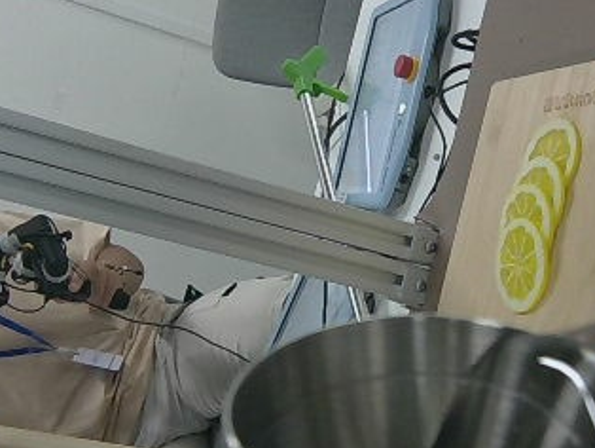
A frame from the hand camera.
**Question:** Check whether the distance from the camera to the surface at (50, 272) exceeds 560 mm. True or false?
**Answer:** True

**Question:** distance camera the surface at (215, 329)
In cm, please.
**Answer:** Somewhere near 158.2 cm.

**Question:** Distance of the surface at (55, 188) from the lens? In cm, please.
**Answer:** That's 62.9 cm.

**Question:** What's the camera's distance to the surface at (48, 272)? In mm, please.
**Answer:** The camera is 1286 mm from the surface at (48, 272).

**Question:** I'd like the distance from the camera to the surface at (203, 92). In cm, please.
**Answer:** Looks like 266.1 cm.

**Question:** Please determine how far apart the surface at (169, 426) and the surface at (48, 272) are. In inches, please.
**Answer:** About 21.3 in.

